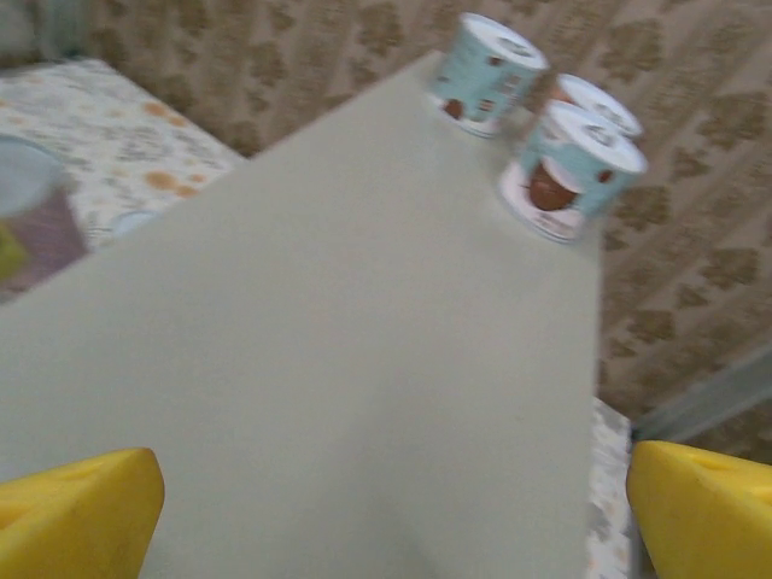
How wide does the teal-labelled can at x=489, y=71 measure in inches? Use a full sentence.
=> The estimated width of the teal-labelled can at x=489, y=71 is 2.6 inches.
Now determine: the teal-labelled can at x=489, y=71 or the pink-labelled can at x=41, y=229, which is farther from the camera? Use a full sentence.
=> Of the teal-labelled can at x=489, y=71 and the pink-labelled can at x=41, y=229, the one sitting further away is the teal-labelled can.
